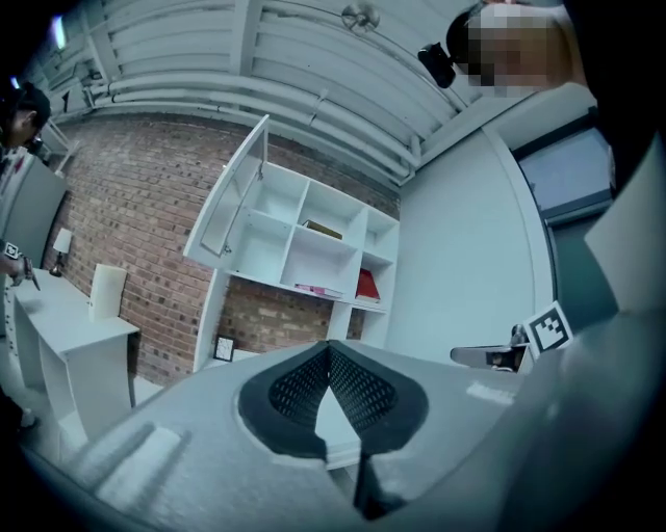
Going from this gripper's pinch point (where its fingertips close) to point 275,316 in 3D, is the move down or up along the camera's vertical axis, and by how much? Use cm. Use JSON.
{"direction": "down", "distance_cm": 29.1}

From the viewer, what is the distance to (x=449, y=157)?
108.4 centimetres

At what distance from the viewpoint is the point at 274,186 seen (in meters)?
0.960

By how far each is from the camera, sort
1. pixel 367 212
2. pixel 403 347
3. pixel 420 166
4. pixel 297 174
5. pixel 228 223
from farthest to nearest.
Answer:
pixel 420 166 → pixel 403 347 → pixel 367 212 → pixel 297 174 → pixel 228 223

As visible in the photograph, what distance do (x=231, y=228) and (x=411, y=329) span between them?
134.3 cm

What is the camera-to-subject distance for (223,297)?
851 mm

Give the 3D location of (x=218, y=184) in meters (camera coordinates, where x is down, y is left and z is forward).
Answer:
(-0.244, 0.348, 0.391)

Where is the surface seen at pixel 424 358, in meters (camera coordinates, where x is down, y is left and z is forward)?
(0.670, -0.645, 0.910)

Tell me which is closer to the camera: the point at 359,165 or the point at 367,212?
the point at 367,212

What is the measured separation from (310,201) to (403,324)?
120.7cm

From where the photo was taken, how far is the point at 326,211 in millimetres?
1148

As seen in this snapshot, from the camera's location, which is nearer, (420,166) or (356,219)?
(356,219)

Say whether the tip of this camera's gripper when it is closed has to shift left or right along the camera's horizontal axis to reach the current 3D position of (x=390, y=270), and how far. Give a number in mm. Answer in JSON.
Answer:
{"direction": "right", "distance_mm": 391}

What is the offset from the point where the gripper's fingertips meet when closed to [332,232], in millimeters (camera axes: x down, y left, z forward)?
(-231, 4, 769)

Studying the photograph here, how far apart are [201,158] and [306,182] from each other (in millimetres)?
922

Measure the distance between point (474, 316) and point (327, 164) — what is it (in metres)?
1.622

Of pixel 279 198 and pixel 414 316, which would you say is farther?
pixel 414 316

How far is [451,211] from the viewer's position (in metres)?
1.018

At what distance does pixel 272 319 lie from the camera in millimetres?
950

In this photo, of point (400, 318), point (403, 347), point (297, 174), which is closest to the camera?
point (297, 174)

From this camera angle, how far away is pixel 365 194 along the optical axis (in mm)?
1434

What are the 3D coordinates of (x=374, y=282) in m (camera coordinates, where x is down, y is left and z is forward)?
(0.133, -0.302, 1.095)

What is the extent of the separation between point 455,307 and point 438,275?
0.856ft

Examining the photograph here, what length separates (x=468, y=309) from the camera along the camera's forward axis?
751mm

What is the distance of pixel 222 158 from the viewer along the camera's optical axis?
94.6 centimetres

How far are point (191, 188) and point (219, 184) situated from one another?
839 mm

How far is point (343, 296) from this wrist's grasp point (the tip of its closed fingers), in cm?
75.6
